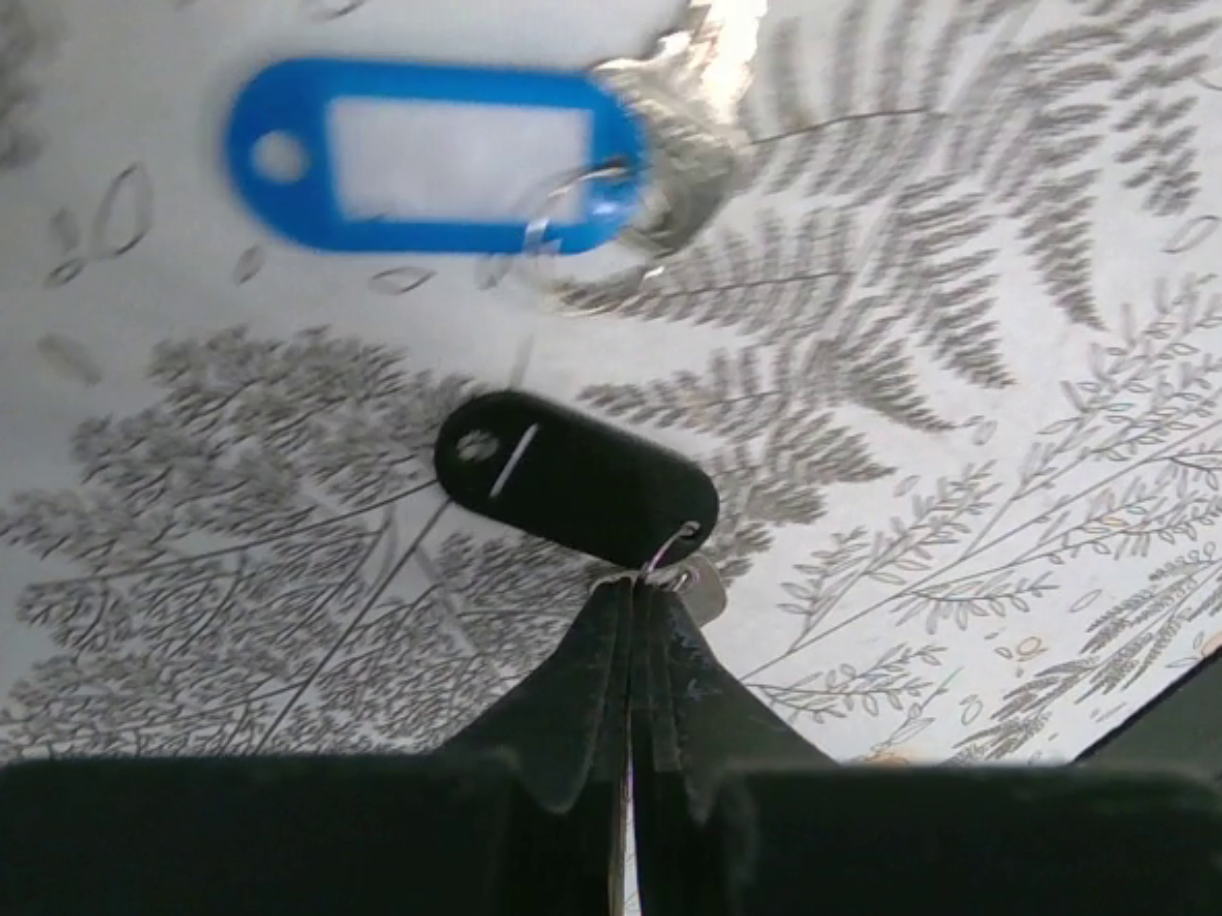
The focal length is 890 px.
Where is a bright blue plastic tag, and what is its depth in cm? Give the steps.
Location: (393, 156)
Opposite edges: (226, 153), (643, 160)
Size in the image = sqrt((643 - 226)**2 + (160 - 153)**2) = 417 px
Actual size ~ 4.9 cm
Distance from the camera = focal length * actual size / size in the image = 890 * 4.9 / 417 = 10.5 cm
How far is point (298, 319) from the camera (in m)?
0.115
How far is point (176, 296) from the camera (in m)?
0.109
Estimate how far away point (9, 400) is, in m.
0.111
